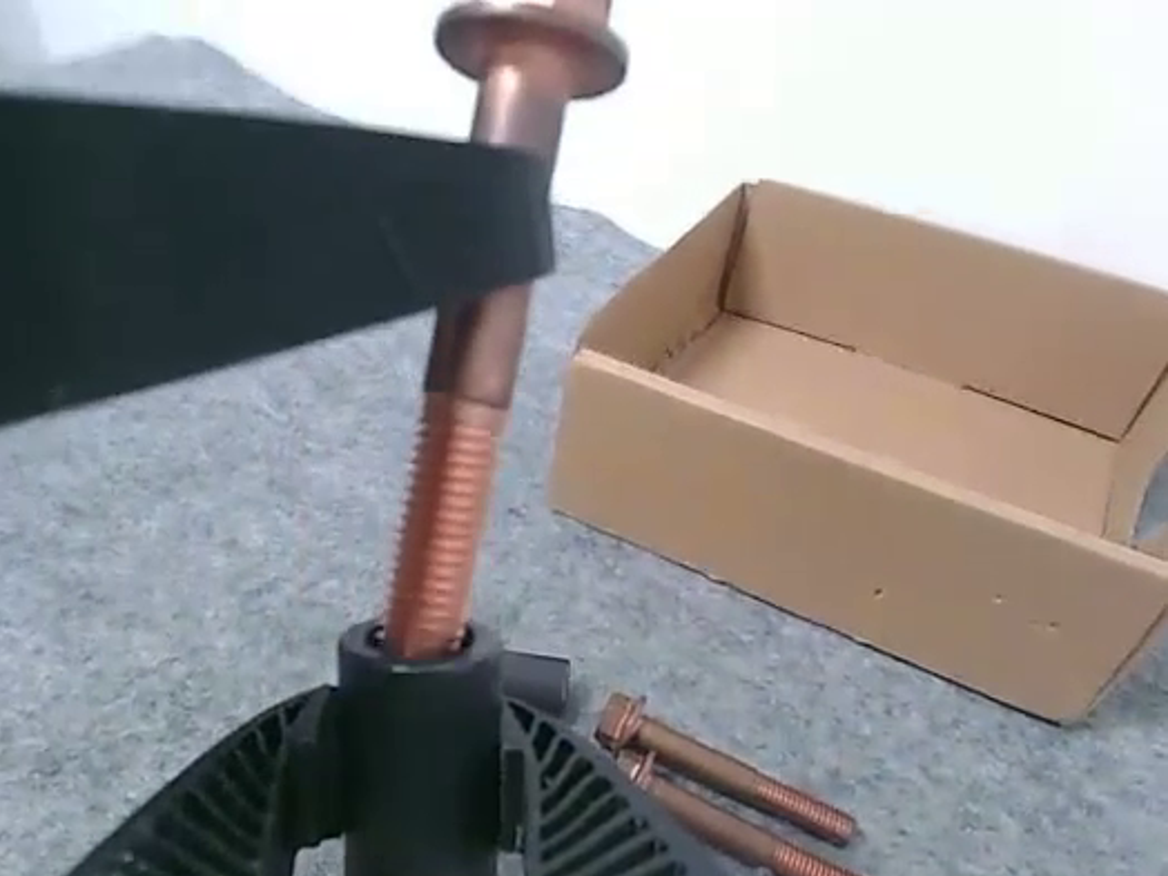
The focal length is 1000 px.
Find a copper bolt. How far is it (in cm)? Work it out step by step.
Position in the image: (625, 725)
Endpoints: (602, 713), (854, 821)
Size in the image = √((854 - 602)² + (821 - 713)²) = 274 px
Physical size ≈ 7.4 cm
Distance from the camera = focal length · physical size / size in the image = 1000 · 7.4 / 274 = 27.0 cm
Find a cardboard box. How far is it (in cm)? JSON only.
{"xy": [888, 422], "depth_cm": 43.3}
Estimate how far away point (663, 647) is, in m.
0.330
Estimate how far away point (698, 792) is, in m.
0.289
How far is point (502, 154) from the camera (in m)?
0.104
